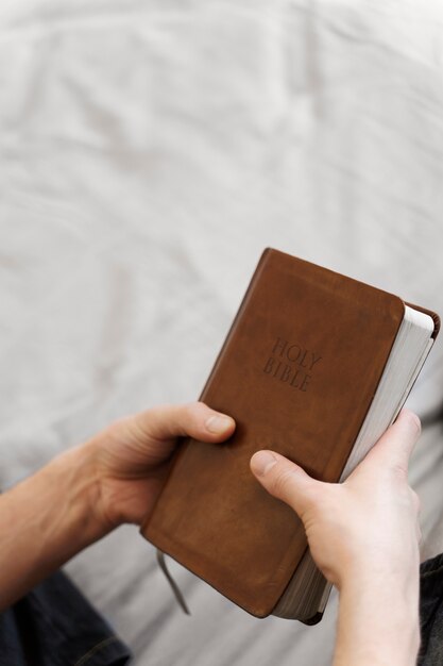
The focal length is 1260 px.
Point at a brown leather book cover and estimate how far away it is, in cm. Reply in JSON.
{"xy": [275, 408], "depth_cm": 76.0}
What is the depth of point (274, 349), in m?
0.768
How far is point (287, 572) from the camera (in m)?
0.746
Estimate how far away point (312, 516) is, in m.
0.710
